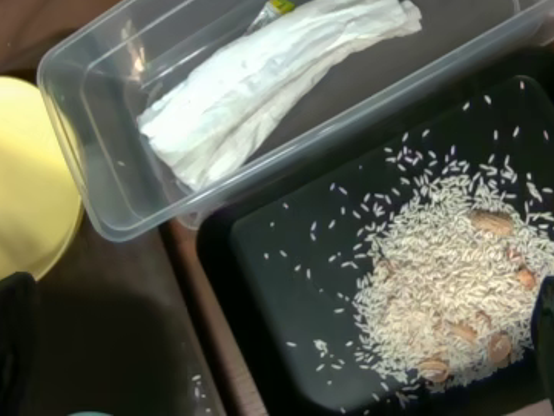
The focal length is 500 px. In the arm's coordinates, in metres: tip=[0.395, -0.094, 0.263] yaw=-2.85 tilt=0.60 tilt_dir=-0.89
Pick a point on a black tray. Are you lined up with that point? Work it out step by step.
Black tray: at (280, 303)
Where the gripper would land if lowered vertically: (379, 233)
Gap right in the image ≈ -0.073 m
Gap up in the image ≈ -0.052 m
Image right, in the arm's axes = (cos(yaw), sin(yaw)) = (cos(-2.85), sin(-2.85)) = (-0.958, -0.287)
Image up, in the arm's axes = (-sin(yaw), cos(yaw)) = (0.287, -0.958)
Move = gap right × image right + gap up × image up = -0.073 × (-0.958, -0.287) + (-0.052) × (0.287, -0.958) = (0.055, 0.071) m
New position = tip + move = (0.395, -0.094) + (0.055, 0.071) = (0.450, -0.023) m
Distance to move = √(0.055² + 0.071²) = 0.090 m
Lined up (within 0.02 m)? 0.090 ≥ 0.02, so no
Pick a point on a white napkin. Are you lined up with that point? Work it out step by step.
White napkin: at (218, 114)
Where the gripper would land if lowered vertically: (379, 233)
Gap right in the image ≈ -0.106 m
Gap up in the image ≈ 0.082 m
Image right, in the arm's axes = (cos(yaw), sin(yaw)) = (cos(-2.85), sin(-2.85)) = (-0.958, -0.287)
Image up, in the arm's axes = (-sin(yaw), cos(yaw)) = (0.287, -0.958)
Move = gap right × image right + gap up × image up = -0.106 × (-0.958, -0.287) + 0.082 × (0.287, -0.958) = (0.125, -0.048) m
New position = tip + move = (0.395, -0.094) + (0.125, -0.048) = (0.520, -0.142) m
Distance to move = √(0.125² + (-0.048)²) = 0.134 m
Lined up (within 0.02 m)? 0.134 ≥ 0.02, so no
